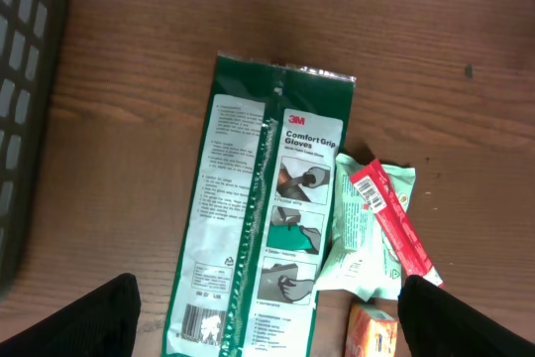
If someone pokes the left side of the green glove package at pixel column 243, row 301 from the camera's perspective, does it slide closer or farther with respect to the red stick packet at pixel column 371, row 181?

closer

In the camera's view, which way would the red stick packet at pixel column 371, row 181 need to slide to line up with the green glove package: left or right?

left

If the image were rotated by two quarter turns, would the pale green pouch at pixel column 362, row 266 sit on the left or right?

left

